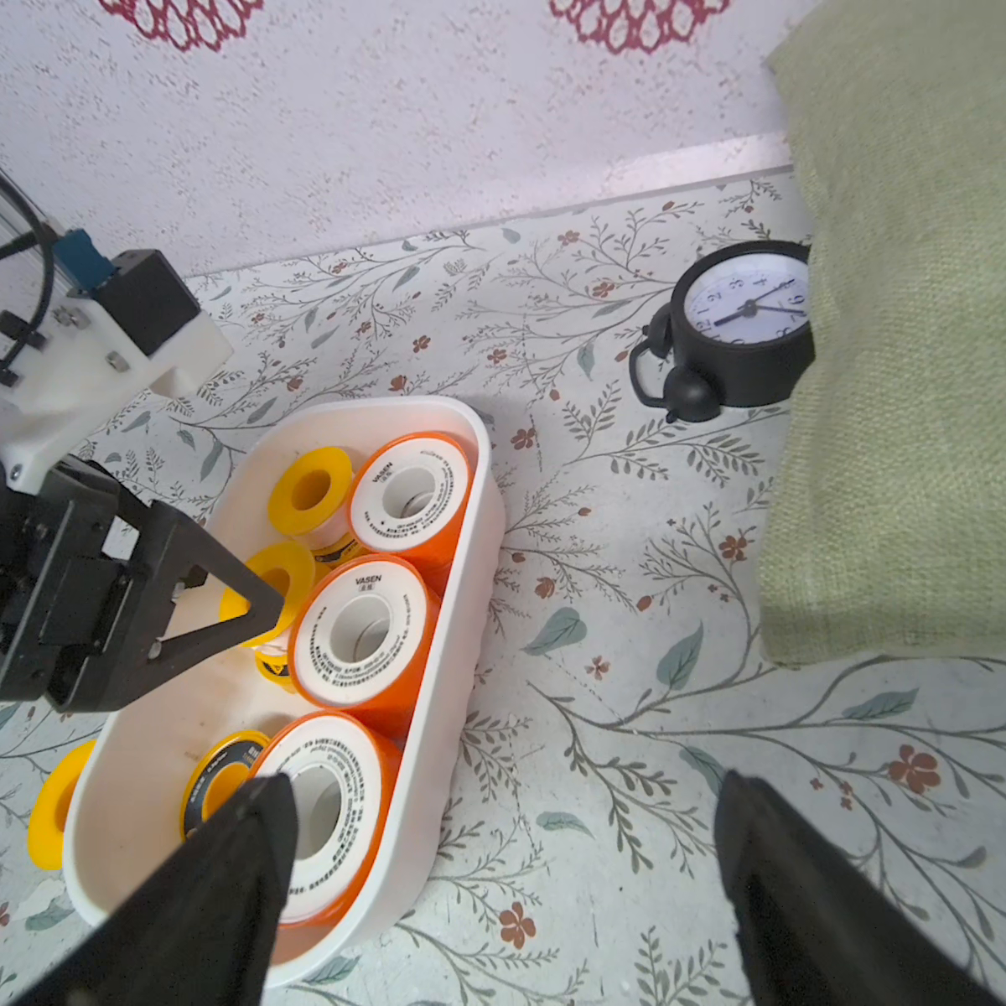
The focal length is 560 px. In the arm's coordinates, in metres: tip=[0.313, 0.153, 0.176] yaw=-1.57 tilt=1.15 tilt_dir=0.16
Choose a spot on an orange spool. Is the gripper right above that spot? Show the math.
Orange spool: at (412, 490)
Going straight down, the gripper lands at: (646, 897)
Offset right in the image ≈ -0.097 m
Offset up in the image ≈ 0.173 m
Image right, in the arm's axes = (cos(yaw), sin(yaw)) = (cos(-1.57), sin(-1.57)) = (0.001, -1.000)
Image up, in the arm's axes = (-sin(yaw), cos(yaw)) = (1.000, 0.001)
Move = offset right * image right + offset up * image up = -0.097 * (0.001, -1.000) + 0.173 * (1.000, 0.001) = (0.173, 0.097) m
Target = tip + move = (0.313, 0.153) + (0.173, 0.097) = (0.486, 0.250) m
Length of the move = sqrt(0.173^2 + 0.097^2) = 0.198 m
Lined up (within 0.02 m)? 0.198 >= 0.02, so no
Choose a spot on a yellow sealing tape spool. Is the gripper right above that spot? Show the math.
Yellow sealing tape spool: at (43, 836)
Going straight down, the gripper lands at: (646, 897)
Offset right in the image ≈ -0.300 m
Offset up in the image ≈ 0.024 m
Image right, in the arm's axes = (cos(yaw), sin(yaw)) = (cos(-1.57), sin(-1.57)) = (0.001, -1.000)
Image up, in the arm's axes = (-sin(yaw), cos(yaw)) = (1.000, 0.001)
Move = offset right * image right + offset up * image up = -0.300 * (0.001, -1.000) + 0.024 * (1.000, 0.001) = (0.024, 0.300) m
Target = tip + move = (0.313, 0.153) + (0.024, 0.300) = (0.337, 0.453) m
Length of the move = sqrt(0.024^2 + 0.300^2) = 0.301 m
Lined up (within 0.02 m)? 0.301 >= 0.02, so no
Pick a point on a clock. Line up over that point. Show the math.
Clock: at (730, 329)
Going straight down, the gripper lands at: (646, 897)
Offset right in the image ≈ 0.087 m
Offset up in the image ≈ 0.245 m
Image right, in the arm's axes = (cos(yaw), sin(yaw)) = (cos(-1.57), sin(-1.57)) = (0.001, -1.000)
Image up, in the arm's axes = (-sin(yaw), cos(yaw)) = (1.000, 0.001)
Move = offset right * image right + offset up * image up = 0.087 * (0.001, -1.000) + 0.245 * (1.000, 0.001) = (0.245, -0.087) m
Target = tip + move = (0.313, 0.153) + (0.245, -0.087) = (0.558, 0.066) m
Length of the move = sqrt(0.245^2 + (-0.087)^2) = 0.260 m
Already lined up (within 0.02 m)? 0.260 >= 0.02, so no
